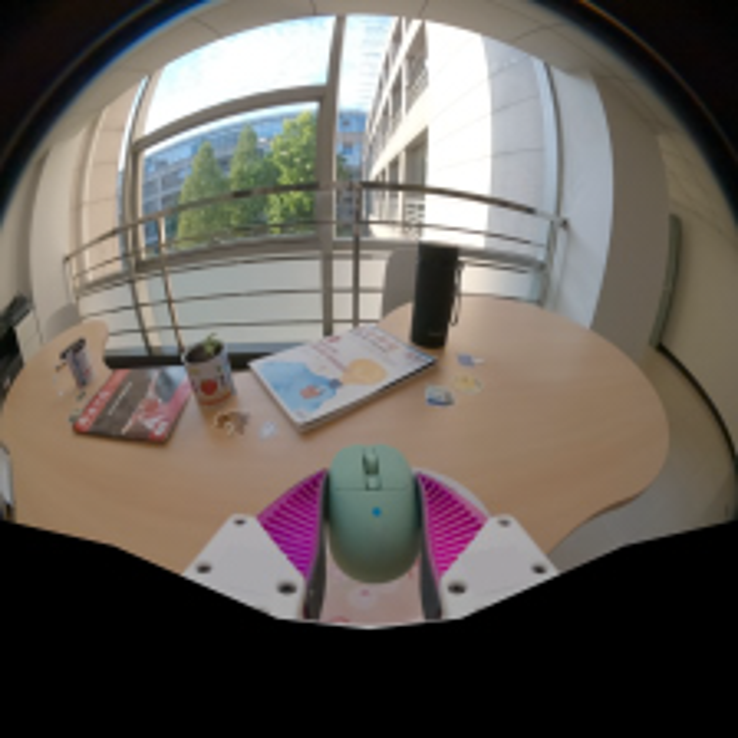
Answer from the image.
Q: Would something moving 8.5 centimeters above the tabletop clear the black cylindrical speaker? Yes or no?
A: No
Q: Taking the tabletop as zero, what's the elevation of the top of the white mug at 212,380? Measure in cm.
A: Around 8.0 centimeters
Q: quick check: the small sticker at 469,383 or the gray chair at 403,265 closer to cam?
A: The small sticker
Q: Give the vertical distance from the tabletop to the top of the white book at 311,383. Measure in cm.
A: Around 1.6 centimeters
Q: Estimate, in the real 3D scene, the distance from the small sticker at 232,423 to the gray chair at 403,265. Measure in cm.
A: Around 101.9 centimeters
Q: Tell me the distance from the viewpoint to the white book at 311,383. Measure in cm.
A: Around 44.5 centimeters
